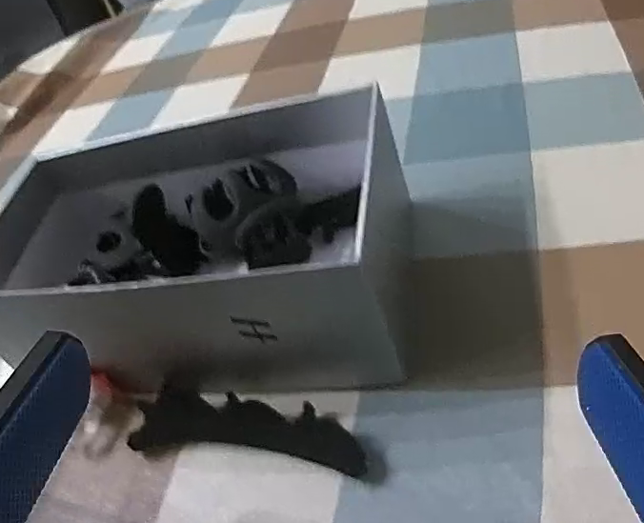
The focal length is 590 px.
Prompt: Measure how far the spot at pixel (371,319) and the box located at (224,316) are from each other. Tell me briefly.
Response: ~4.5 cm

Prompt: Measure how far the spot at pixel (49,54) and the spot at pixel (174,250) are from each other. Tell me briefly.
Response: ~43.2 cm

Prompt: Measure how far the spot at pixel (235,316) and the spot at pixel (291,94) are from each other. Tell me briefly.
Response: ~23.1 cm

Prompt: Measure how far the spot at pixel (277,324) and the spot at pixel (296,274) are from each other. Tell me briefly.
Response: ~2.3 cm

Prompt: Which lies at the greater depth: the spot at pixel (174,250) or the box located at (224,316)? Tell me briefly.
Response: The spot at pixel (174,250), I'd say.

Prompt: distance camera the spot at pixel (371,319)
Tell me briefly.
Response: Roughly 17.9 cm from the viewpoint.

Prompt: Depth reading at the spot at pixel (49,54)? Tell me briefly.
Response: 55.7 cm.

